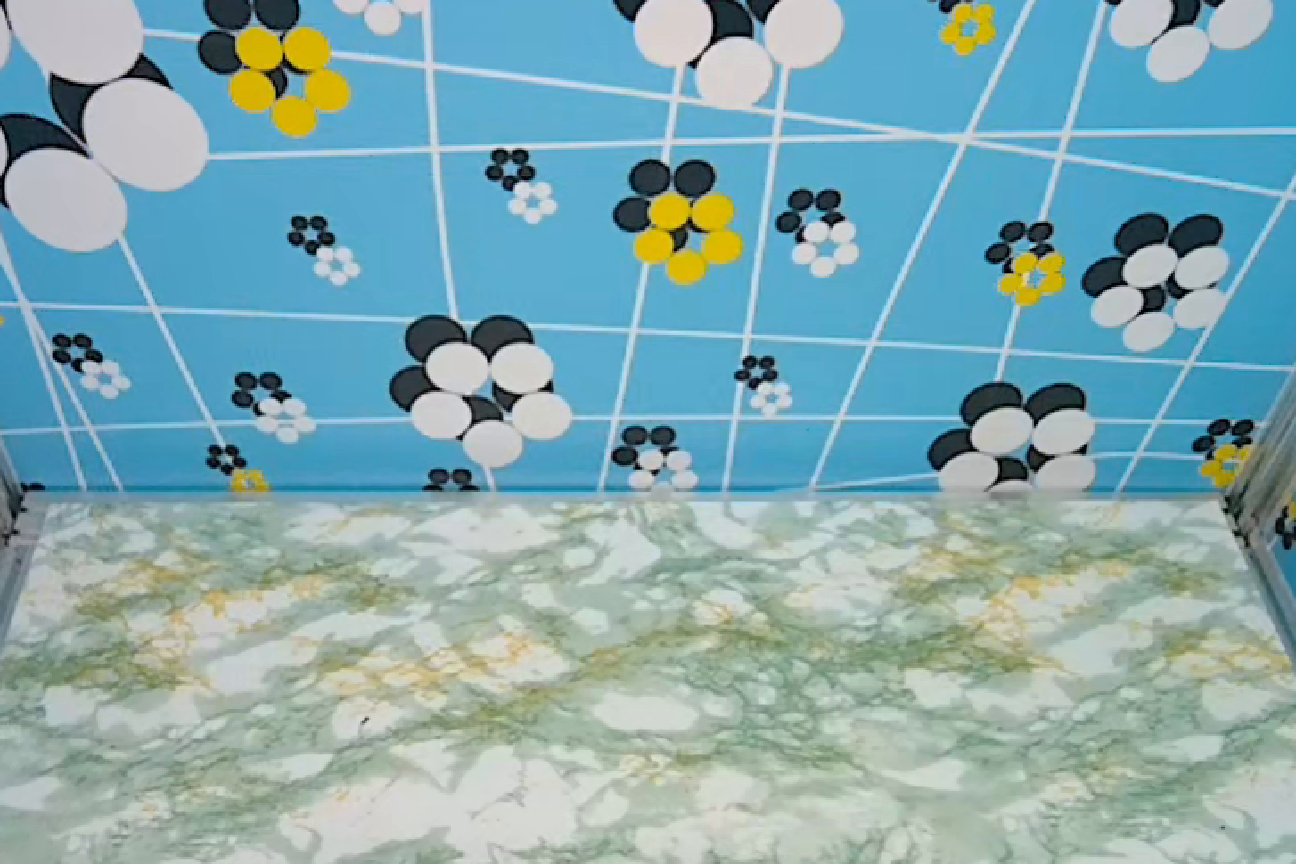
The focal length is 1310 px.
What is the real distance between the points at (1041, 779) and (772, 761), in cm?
21.1
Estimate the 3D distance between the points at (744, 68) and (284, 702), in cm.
60.4
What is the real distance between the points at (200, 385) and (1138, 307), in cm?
81.0
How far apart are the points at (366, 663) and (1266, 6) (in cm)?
82.1
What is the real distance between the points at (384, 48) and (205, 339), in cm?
31.8
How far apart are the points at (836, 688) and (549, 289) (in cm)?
41.0
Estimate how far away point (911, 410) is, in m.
1.195
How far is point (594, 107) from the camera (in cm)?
97.4
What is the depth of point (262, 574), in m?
1.167
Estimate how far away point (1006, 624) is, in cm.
113.1
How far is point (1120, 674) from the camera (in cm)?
110.0
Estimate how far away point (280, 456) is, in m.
1.221
